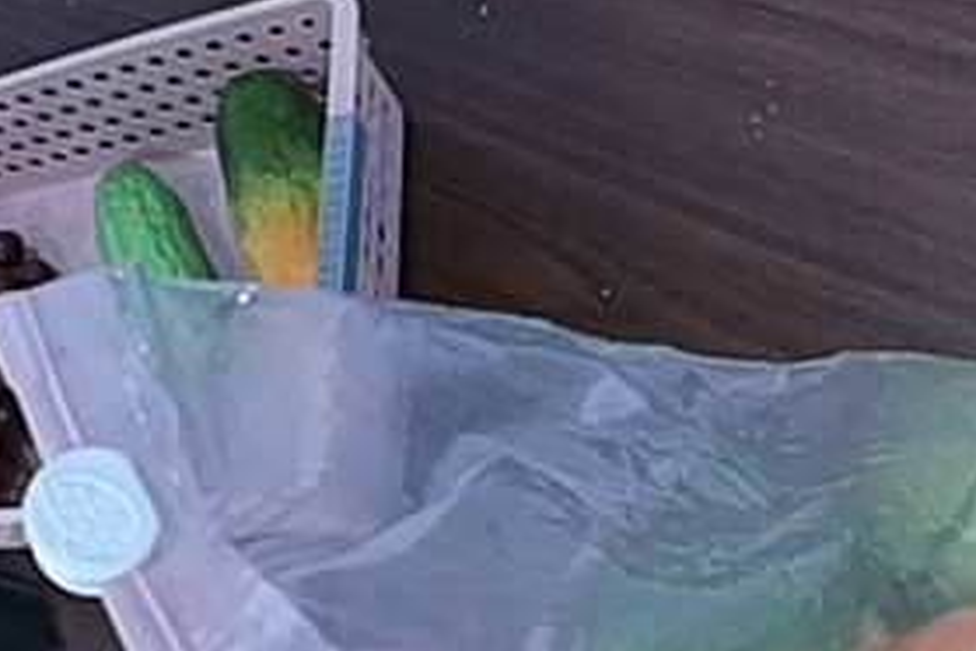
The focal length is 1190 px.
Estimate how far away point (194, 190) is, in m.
0.558
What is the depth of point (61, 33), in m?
0.656
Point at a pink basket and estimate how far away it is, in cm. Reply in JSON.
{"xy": [12, 152], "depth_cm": 58.4}
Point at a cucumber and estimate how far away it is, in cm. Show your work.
Pixel: (145, 229)
Edge pixels: (103, 250), (186, 211)
Span in the image = sqrt((186 - 103)**2 + (250 - 211)**2) = 92 px
Actual span ~ 4.0 cm
Depth = focal length * actual span / span in the image = 1190 * 4.0 / 92 = 51.7 cm
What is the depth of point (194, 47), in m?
0.499
